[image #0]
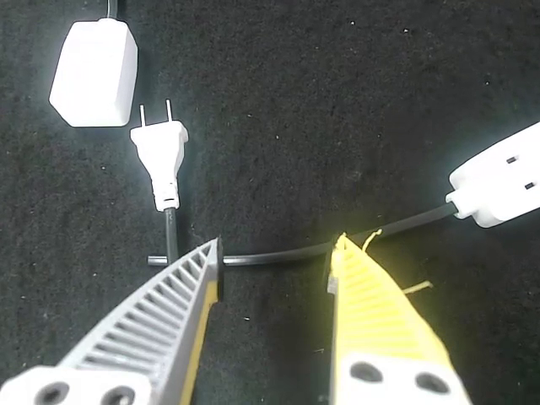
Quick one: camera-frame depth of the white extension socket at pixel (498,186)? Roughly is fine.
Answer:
approximately 16 centimetres
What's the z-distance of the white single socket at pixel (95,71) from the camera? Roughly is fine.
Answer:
approximately 18 centimetres
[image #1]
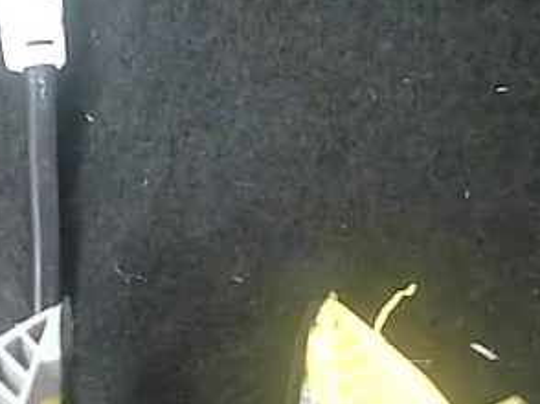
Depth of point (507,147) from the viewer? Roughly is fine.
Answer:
approximately 14 centimetres
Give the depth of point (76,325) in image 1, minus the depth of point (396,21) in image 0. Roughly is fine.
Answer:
-8 centimetres
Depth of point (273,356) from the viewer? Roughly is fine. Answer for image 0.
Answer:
approximately 16 centimetres
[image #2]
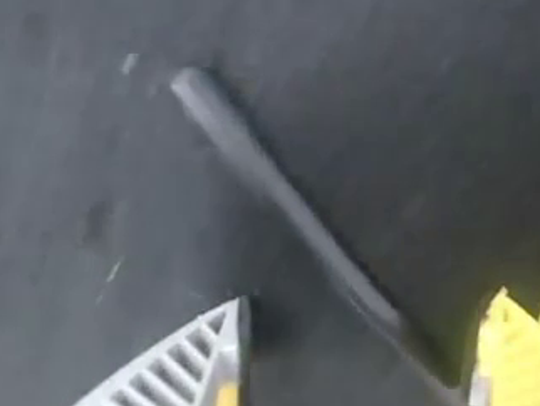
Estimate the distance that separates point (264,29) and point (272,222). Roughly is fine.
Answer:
approximately 3 centimetres
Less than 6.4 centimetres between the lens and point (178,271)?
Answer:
no
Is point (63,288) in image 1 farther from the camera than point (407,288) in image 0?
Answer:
no
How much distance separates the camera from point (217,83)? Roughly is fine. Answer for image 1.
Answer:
approximately 14 centimetres
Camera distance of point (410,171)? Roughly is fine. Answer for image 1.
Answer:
approximately 14 centimetres
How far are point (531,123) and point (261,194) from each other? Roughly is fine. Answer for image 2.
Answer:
approximately 4 centimetres
